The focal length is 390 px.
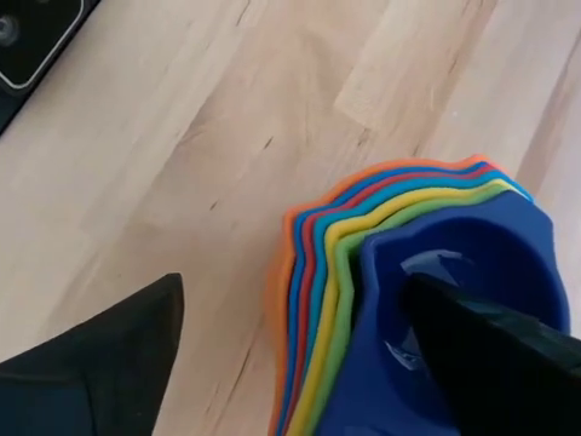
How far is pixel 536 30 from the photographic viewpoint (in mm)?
202

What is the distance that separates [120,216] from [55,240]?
0.98 inches

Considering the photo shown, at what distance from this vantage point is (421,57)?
0.185 m

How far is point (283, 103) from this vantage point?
0.167m

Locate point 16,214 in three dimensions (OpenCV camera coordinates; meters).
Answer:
(-0.101, -0.001, 0.138)

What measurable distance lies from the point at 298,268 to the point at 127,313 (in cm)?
4.1

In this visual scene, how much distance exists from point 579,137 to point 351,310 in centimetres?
18.0

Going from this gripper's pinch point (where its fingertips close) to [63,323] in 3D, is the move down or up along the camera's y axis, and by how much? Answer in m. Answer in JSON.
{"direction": "down", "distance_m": 0.020}

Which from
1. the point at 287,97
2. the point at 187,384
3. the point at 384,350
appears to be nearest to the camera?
the point at 384,350

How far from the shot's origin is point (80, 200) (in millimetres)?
144

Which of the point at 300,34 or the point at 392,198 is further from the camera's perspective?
the point at 300,34

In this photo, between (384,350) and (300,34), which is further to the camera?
(300,34)

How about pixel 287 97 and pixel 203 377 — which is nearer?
pixel 203 377

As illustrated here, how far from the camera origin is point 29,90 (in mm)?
144

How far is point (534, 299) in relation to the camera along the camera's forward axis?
4.01 inches

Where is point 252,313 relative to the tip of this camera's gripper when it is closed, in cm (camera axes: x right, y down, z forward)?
(-1.8, 1.8, 4.5)

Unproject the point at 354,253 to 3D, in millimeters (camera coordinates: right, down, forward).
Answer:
(15, 8, 92)

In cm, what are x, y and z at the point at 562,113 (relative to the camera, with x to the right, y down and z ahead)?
(13.2, -5.1, 20.0)

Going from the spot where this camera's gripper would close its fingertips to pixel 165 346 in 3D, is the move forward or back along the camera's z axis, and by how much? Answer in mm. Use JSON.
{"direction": "back", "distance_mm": 23}

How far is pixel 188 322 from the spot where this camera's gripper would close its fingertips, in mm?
61

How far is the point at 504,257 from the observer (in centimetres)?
10.3

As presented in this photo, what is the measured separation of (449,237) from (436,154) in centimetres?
8.9

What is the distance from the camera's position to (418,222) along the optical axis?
0.313 ft

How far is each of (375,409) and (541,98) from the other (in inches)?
7.16

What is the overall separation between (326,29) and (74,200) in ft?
0.421

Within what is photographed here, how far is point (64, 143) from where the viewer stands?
0.474ft

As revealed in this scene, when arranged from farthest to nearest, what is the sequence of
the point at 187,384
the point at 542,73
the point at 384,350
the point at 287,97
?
the point at 542,73 → the point at 287,97 → the point at 187,384 → the point at 384,350
